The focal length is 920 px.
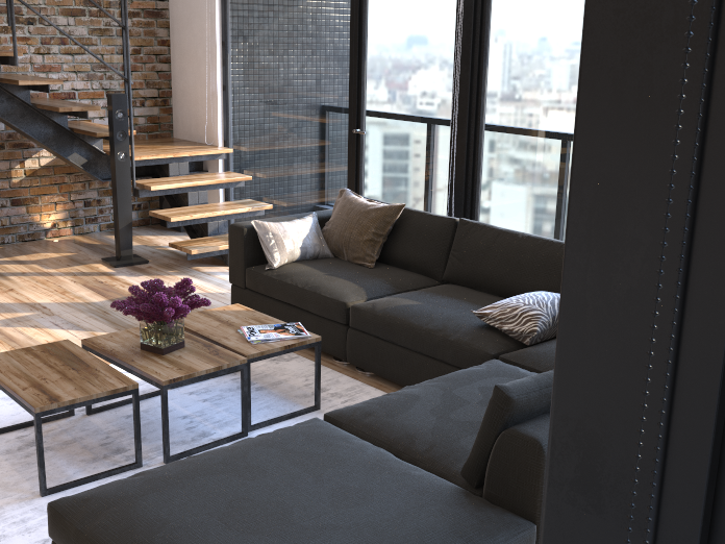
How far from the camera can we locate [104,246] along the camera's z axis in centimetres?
722

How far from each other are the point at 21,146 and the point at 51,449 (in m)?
4.04

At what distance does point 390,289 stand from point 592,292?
4.22 m

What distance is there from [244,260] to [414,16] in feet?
6.19

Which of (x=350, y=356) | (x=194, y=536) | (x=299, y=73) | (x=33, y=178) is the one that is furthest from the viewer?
(x=33, y=178)

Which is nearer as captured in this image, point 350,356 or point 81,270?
point 350,356

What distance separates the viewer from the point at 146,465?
3604 millimetres

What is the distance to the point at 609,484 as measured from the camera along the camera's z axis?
69cm

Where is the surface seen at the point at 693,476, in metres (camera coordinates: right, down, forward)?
(0.23, 0.14, 0.64)

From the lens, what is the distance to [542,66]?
201 inches

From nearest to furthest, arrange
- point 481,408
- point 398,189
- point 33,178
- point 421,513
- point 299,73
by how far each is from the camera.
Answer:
1. point 421,513
2. point 481,408
3. point 398,189
4. point 299,73
5. point 33,178

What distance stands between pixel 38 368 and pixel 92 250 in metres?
3.57

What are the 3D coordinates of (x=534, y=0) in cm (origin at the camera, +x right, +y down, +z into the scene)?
(94, -148, 509)

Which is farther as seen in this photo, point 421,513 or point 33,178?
point 33,178

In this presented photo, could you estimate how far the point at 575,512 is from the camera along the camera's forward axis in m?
0.72

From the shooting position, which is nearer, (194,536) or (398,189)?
(194,536)

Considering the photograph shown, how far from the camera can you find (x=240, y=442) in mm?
3043

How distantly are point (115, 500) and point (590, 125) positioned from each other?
2250 mm

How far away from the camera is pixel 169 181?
6860mm

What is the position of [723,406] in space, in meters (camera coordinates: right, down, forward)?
(0.25, 0.09, 0.63)

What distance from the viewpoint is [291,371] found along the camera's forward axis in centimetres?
464

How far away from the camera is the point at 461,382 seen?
3507mm

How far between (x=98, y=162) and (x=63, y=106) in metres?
0.74
